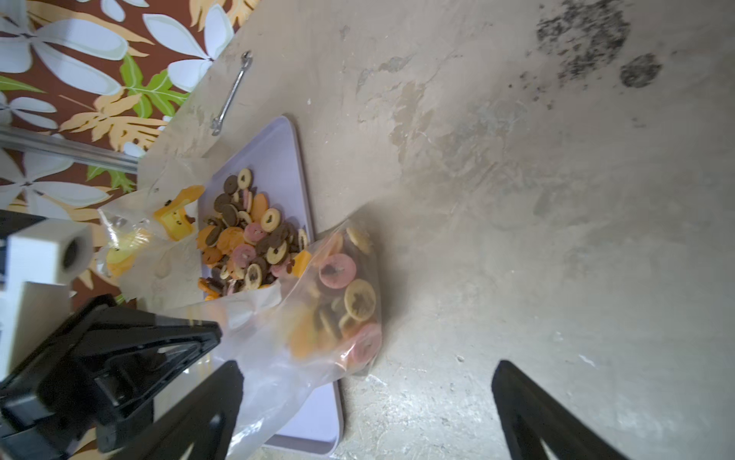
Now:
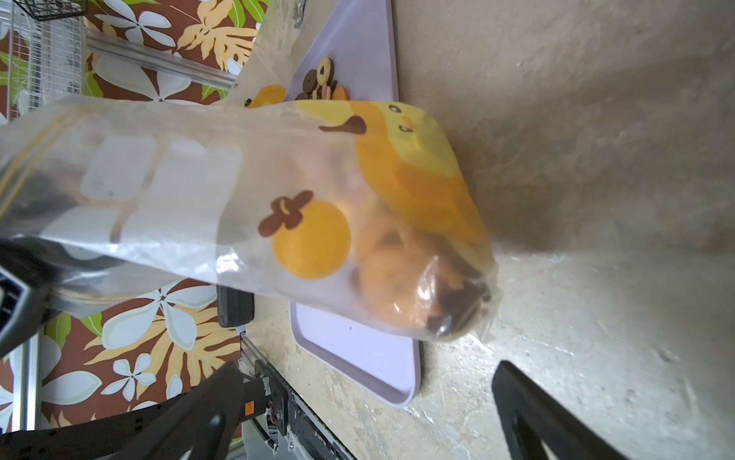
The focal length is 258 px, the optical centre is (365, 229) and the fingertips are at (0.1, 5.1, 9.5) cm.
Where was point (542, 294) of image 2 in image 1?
[407, 337]
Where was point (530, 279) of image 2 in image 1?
[400, 328]
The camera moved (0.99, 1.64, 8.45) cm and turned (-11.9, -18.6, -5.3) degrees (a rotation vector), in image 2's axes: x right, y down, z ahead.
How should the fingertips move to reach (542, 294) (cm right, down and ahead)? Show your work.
Match in image 1: (407, 337)
Lens distortion: small
Corrected for the turn = (407, 337) rotated by (11.9, 18.6, 5.3) degrees = (486, 293)
Parallax in x = 486 - 542 = -56 px
Pixels from centre = 486 - 365 = 121 px
Depth = (focal length * move right - pixels from centre * move ahead) / parallax = (258 * 0.99 - 121 * 8.45) / (-56) = (255.42 - 1022.45) / (-56) = -767.03 / (-56) = 13.7 cm
Right of the camera: about 9.4 cm
Down from the camera: about 3.2 cm
From the fingertips = (right, down, depth) - fingertips = (9.4, 3.2, 13.7) - (0.1, 5.1, 9.5) = (9.3, -1.9, 4.2) cm
Between the fingers? no
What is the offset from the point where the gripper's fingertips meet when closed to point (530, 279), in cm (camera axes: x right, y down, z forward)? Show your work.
Match in image 1: (400, 328)
Lens distortion: small
Corrected for the turn = (400, 328) rotated by (11.9, 18.6, 5.3) degrees = (480, 283)
Parallax in x = 480 - 530 = -50 px
Pixels from centre = 480 - 365 = 115 px
Depth = (focal length * move right - pixels from centre * move ahead) / parallax = (258 * 0.99 - 115 * 8.45) / (-50) = (255.42 - 971.75) / (-50) = -716.33 / (-50) = 14.3 cm
Right of the camera: about 9.2 cm
Down from the camera: about 2.6 cm
From the fingertips = (right, down, depth) - fingertips = (9.2, 2.6, 14.3) - (0.1, 5.1, 9.5) = (9.1, -2.5, 4.8) cm
Between the fingers? no
